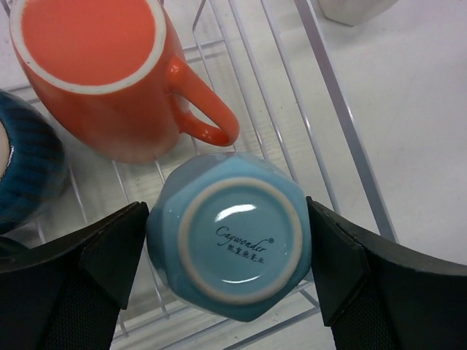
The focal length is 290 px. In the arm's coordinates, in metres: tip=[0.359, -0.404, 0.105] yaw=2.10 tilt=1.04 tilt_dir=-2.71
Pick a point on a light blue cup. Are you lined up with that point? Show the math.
Light blue cup: at (229, 232)
Going straight down, the gripper lands at: (222, 224)
Error right in the image ≈ -0.003 m
Error up in the image ≈ -0.004 m
Image right, in the arm's axes = (cos(yaw), sin(yaw)) = (cos(2.10), sin(2.10)) = (-0.505, 0.863)
Image up, in the arm's axes = (-sin(yaw), cos(yaw)) = (-0.863, -0.505)
Move = error right × image right + error up × image up = -0.003 × (-0.505, 0.863) + (-0.004) × (-0.863, -0.505) = (0.005, -0.001) m
Goal = tip + move = (0.359, -0.404) + (0.005, -0.001) = (0.364, -0.405) m
Length of the move = √(0.005² + (-0.001)²) = 0.005 m
Lined up (within 0.02 m)? 0.005 < 0.02, so yes
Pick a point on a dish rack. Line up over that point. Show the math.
Dish rack: at (237, 40)
Going straight down, the gripper lands at: (222, 224)
Error right in the image ≈ 0.021 m
Error up in the image ≈ 0.166 m
Image right, in the arm's axes = (cos(yaw), sin(yaw)) = (cos(2.10), sin(2.10)) = (-0.505, 0.863)
Image up, in the arm's axes = (-sin(yaw), cos(yaw)) = (-0.863, -0.505)
Move = error right × image right + error up × image up = 0.021 × (-0.505, 0.863) + 0.166 × (-0.863, -0.505) = (-0.154, -0.066) m
Goal = tip + move = (0.359, -0.404) + (-0.154, -0.066) = (0.205, -0.470) m
Length of the move = √((-0.154)² + (-0.066)²) = 0.168 m
Lined up before the move (within 0.02 m)? 0.168 ≥ 0.02, so no
